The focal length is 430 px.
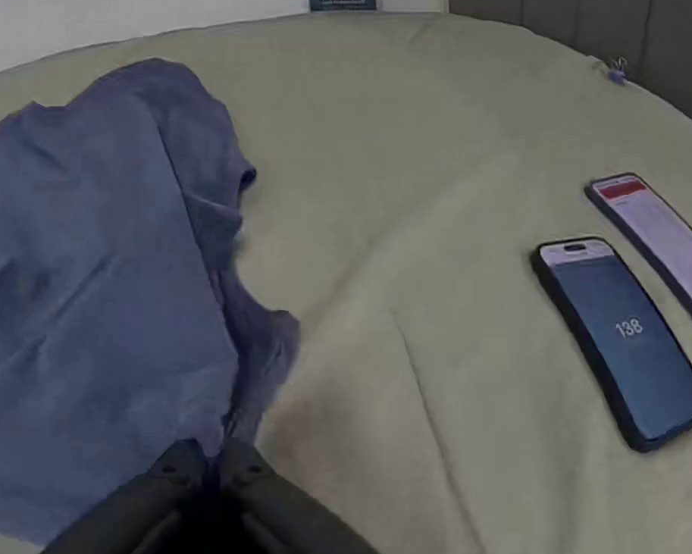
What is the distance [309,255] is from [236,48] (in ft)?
1.818

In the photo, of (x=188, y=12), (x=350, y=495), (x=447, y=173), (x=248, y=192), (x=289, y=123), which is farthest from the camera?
(x=188, y=12)

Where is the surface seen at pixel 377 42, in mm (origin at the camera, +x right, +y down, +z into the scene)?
(71, -372, 638)

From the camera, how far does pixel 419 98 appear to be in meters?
0.450

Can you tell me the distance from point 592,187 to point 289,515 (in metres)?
0.365

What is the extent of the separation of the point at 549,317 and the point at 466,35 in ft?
1.990

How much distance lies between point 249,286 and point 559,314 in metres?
0.184

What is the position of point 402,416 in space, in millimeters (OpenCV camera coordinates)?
(28, 62, 191)

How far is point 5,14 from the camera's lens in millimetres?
683

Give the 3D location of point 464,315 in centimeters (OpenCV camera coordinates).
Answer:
(6.7, 2.1, 23.7)

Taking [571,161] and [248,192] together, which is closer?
[248,192]

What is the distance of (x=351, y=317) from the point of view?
0.229m

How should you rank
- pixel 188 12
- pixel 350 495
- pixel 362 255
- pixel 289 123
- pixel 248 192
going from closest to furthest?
1. pixel 350 495
2. pixel 362 255
3. pixel 248 192
4. pixel 289 123
5. pixel 188 12

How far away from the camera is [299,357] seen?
208 mm

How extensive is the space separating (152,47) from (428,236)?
748 millimetres

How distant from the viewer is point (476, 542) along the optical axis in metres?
0.152

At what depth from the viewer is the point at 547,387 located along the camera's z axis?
8.16 inches

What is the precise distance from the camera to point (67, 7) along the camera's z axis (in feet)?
2.442

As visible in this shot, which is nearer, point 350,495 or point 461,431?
point 350,495

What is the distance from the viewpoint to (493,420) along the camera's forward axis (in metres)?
0.193

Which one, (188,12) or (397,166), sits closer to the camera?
(397,166)

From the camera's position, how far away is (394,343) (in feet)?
0.723

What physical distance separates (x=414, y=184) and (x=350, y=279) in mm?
114
